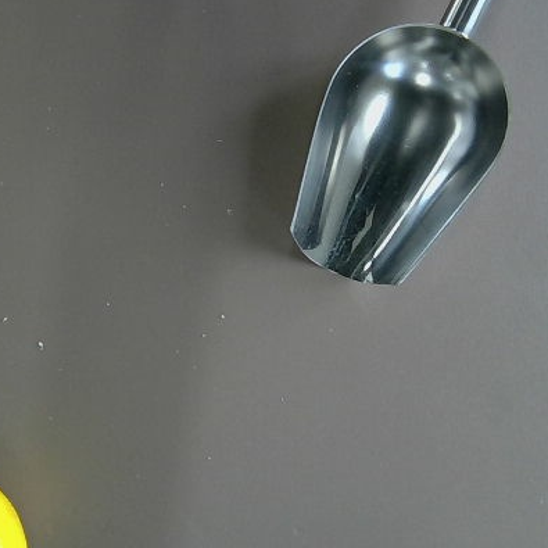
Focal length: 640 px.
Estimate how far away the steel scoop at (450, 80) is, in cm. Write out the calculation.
Actual size ≈ 8.3 cm
Edges: (357, 47), (507, 101)
Size in the image = √((507 - 357)² + (101 - 47)²) = 159 px
Distance from the camera = focal length × actual size / size in the image = 640 × 8.3 / 159 = 33.4 cm
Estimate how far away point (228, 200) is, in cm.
38.6
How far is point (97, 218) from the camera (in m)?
0.390
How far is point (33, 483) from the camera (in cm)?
39.6
